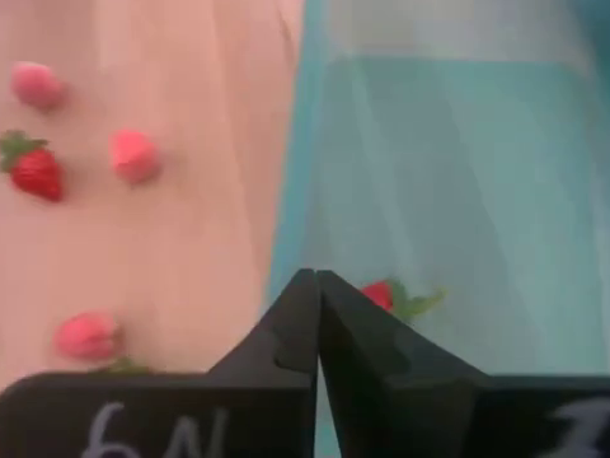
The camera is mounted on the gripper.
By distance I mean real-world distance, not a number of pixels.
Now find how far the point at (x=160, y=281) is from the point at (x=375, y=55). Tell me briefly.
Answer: Around 21.1 centimeters, point to point.
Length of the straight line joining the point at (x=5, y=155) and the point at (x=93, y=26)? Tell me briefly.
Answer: Around 13.1 centimeters.
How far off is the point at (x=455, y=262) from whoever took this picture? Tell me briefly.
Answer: 24.6 centimeters from the camera.
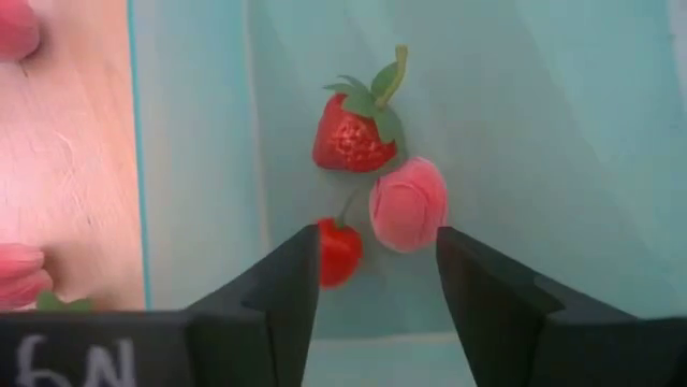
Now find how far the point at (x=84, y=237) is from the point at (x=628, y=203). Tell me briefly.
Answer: Around 23.1 centimeters, point to point.
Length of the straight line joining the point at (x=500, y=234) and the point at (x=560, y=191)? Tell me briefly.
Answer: Around 2.9 centimeters.
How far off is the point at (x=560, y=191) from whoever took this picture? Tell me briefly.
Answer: 13.5 centimeters from the camera.
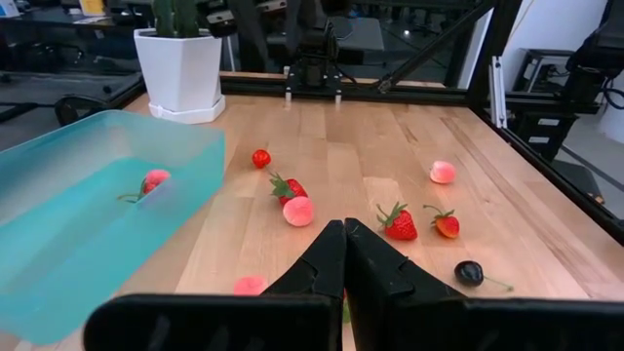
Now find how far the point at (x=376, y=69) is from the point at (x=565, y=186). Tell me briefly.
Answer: Around 62.8 centimeters, point to point.
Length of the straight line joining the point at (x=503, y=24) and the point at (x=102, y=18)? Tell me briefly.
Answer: Around 203.0 centimeters.
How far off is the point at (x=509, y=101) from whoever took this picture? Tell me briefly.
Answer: 71.0 centimeters from the camera.
